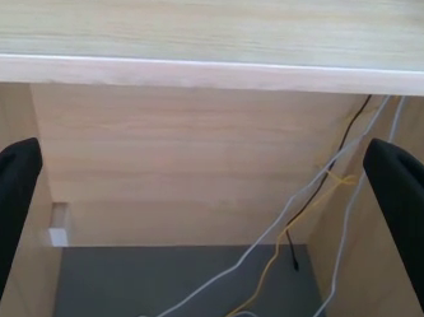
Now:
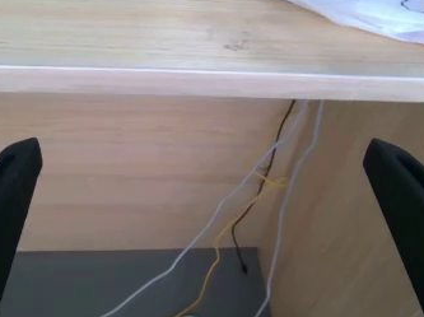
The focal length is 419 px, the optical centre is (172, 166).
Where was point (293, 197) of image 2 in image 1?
[357, 195]
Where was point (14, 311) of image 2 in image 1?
[74, 306]
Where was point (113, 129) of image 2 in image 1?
[186, 126]
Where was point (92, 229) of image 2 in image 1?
[148, 226]
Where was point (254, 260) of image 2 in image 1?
[304, 257]
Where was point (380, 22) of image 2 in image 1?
out of view
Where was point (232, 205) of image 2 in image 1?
[289, 202]
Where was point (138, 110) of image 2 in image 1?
[213, 107]
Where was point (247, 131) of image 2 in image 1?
[316, 129]
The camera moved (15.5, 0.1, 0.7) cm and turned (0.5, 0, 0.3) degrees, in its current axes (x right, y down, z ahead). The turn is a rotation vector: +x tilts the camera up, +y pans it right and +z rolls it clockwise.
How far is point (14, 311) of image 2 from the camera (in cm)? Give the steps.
Match in image 1: (74, 306)
Lens distortion: small
Without the rotation = (74, 306) rotated by (-0.5, 0, -0.3) degrees = (74, 311)
Shift in x = 74 - 14 = 60 px
Pixels from centre = 74 - 172 = -98 px
Depth = (focal length · move right - pixels from centre · move ahead) / shift = (419 · 15.5 - (-98) · 0.7) / 60 = (6494.5 - (-68.6)) / 60 = 6563.1 / 60 = 109.4 cm
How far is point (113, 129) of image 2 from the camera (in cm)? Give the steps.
Match in image 1: (186, 126)
Lens distortion: small
Without the rotation = (186, 126) rotated by (-0.5, 0, -0.3) degrees = (186, 130)
Shift in x = 186 - 113 = 73 px
Pixels from centre = 186 - 172 = 14 px
Depth = (focal length · move right - pixels from centre · move ahead) / shift = (419 · 15.5 - 14 · 0.7) / 73 = (6494.5 - 9.8) / 73 = 6484.7 / 73 = 88.8 cm
